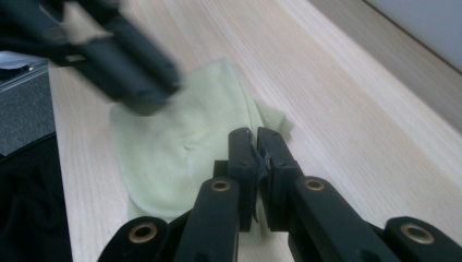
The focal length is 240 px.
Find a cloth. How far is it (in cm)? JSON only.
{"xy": [180, 137], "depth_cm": 13.8}
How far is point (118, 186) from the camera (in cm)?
14.0
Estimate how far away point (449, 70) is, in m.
0.145
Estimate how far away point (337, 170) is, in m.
0.127
